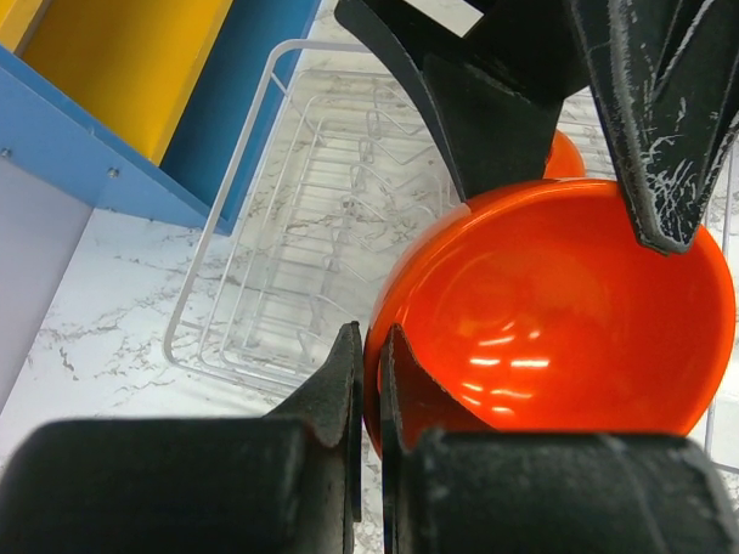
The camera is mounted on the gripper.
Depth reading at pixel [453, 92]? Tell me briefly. Around 7.0 inches.
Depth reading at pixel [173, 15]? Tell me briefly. Around 17.3 inches.
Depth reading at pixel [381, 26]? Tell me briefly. Around 6.9 inches.
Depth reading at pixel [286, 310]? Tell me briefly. Around 19.0 inches.
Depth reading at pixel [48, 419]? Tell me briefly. Around 20.1 inches.
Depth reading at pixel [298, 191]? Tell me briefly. Around 20.2 inches.
